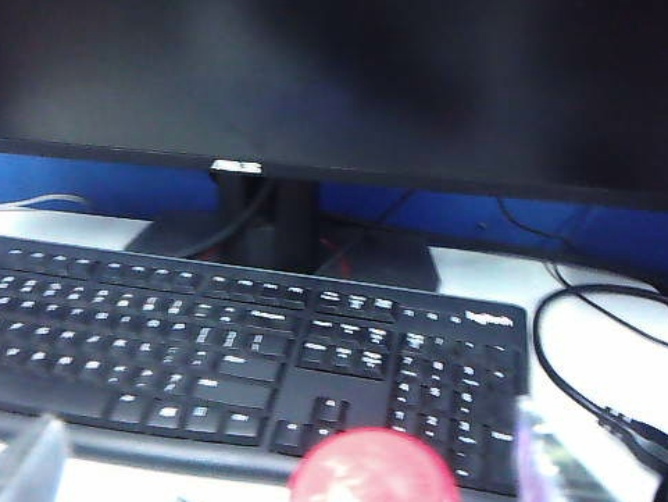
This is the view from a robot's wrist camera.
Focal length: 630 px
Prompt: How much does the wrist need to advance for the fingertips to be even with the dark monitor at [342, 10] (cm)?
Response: 27.5cm.

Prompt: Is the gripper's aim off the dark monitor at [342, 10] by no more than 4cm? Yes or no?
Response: Yes.

